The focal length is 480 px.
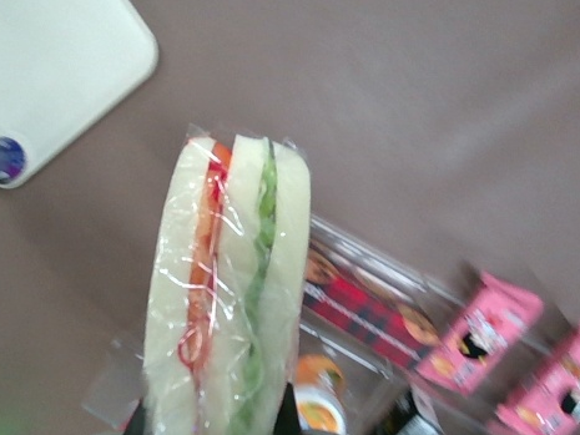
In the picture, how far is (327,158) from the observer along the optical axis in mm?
521

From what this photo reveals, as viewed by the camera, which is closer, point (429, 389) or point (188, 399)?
point (188, 399)

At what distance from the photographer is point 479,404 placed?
525 mm

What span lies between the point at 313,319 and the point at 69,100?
37.2 centimetres

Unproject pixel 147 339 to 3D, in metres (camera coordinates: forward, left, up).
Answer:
(0.131, 0.040, -0.034)

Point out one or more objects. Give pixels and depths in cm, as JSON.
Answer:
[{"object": "sandwich", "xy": [223, 314], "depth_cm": 13.6}]

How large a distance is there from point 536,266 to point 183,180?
0.458 m

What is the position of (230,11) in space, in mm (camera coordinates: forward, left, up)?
(514, 64, 218)

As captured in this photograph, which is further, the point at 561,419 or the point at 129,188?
the point at 129,188

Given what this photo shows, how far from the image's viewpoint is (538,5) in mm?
486

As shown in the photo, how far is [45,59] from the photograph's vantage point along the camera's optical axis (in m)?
0.537

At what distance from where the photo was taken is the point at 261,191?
0.165 meters

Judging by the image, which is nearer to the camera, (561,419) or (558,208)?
(561,419)

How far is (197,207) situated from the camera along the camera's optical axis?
15.6cm

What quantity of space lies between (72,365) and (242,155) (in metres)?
0.525

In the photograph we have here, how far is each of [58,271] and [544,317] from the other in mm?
555

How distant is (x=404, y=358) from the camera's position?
0.424 metres

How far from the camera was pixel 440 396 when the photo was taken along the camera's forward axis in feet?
1.722
